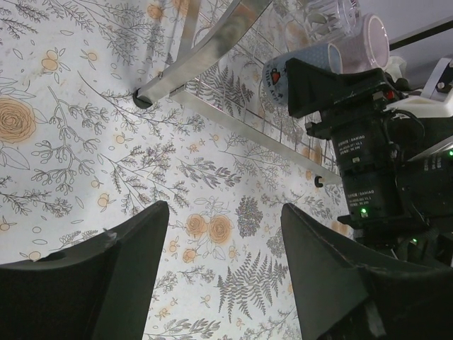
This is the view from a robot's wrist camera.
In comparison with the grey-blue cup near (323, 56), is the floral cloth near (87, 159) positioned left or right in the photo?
left
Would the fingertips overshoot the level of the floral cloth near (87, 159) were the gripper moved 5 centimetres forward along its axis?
no
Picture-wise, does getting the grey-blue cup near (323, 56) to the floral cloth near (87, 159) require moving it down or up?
down
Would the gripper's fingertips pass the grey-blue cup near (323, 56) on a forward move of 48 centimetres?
yes
